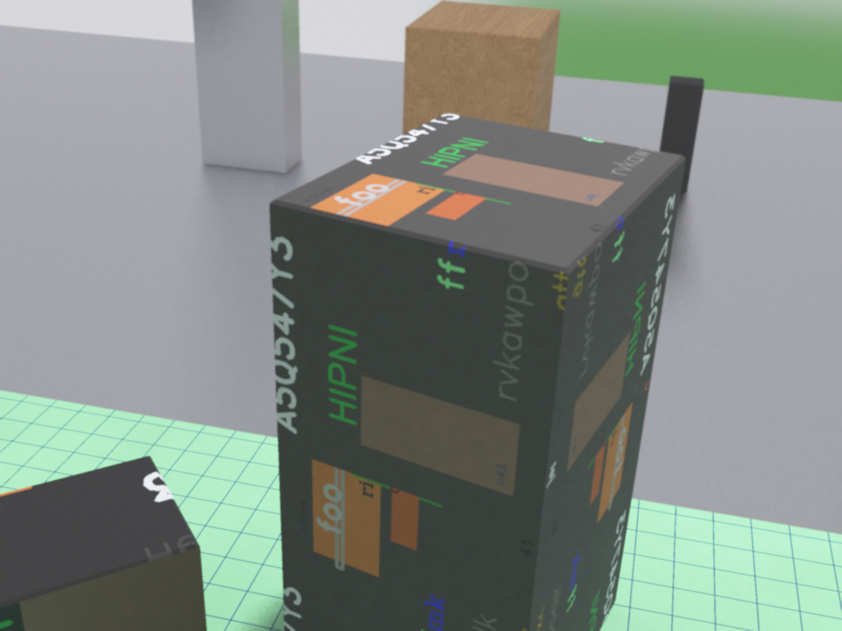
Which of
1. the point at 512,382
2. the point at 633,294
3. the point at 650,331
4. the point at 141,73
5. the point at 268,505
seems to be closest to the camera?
the point at 512,382

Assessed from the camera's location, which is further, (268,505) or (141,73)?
(141,73)

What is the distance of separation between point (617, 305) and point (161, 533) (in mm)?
131

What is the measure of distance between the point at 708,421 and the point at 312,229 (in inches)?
76.03

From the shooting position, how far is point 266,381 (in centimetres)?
210.5

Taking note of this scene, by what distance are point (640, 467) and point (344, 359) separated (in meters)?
1.737

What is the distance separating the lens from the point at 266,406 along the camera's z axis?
2020mm

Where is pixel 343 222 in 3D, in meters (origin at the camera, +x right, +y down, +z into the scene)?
(-0.015, -0.018, 0.199)

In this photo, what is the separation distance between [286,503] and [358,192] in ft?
0.254

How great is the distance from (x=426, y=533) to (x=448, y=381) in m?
0.039

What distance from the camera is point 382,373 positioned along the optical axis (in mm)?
209

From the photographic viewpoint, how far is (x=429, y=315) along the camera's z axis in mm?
198

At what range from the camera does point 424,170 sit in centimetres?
22.5

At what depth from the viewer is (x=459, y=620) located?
0.743 feet

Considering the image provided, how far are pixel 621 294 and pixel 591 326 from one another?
0.064ft

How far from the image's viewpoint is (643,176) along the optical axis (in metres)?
0.227

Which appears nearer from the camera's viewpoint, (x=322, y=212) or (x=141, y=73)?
(x=322, y=212)

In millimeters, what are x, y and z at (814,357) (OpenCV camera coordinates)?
(886, 94, 2282)

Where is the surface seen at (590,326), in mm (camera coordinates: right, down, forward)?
(34, 2, 202)

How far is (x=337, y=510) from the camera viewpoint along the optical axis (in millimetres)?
231

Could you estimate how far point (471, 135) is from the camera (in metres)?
0.250

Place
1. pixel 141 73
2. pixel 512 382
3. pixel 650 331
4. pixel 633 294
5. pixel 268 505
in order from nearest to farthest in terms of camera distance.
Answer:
1. pixel 512 382
2. pixel 633 294
3. pixel 650 331
4. pixel 268 505
5. pixel 141 73
